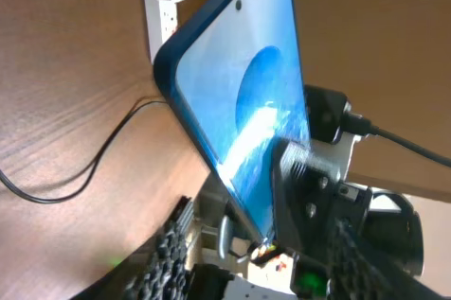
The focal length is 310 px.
What's the distance from the claw tips to the phone @ (x=229, y=72)? about 5.7 cm
